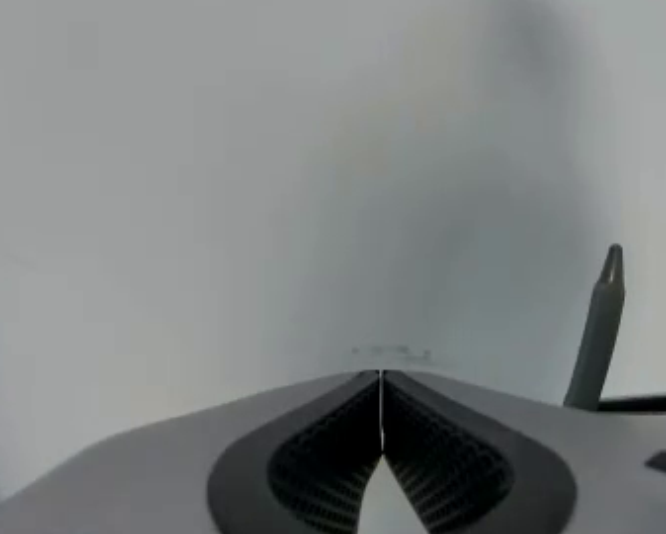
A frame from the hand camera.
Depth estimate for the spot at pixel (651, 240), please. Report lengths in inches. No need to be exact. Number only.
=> 16
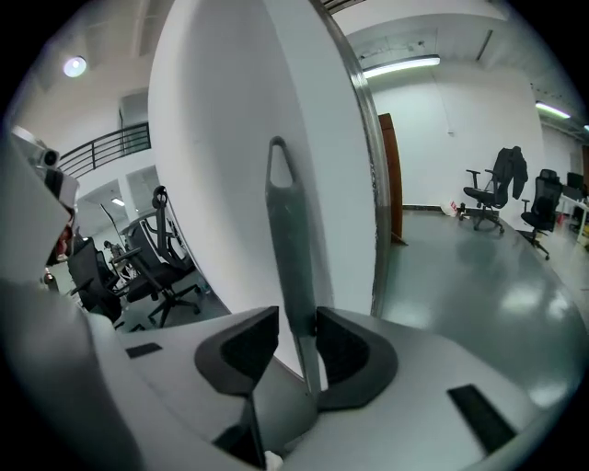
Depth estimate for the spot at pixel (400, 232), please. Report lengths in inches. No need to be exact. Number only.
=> 51
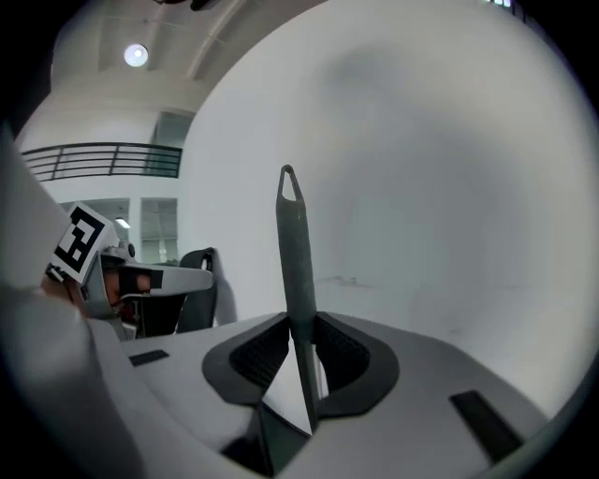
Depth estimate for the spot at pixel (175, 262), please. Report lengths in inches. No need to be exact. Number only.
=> 50
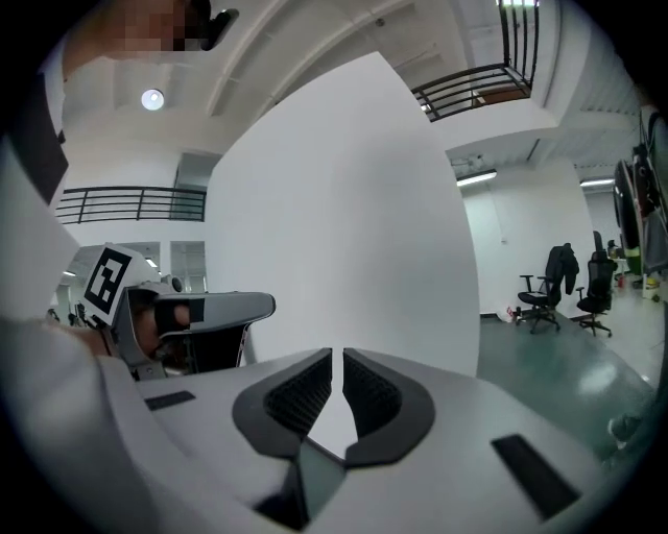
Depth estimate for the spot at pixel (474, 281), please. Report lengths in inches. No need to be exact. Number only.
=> 10
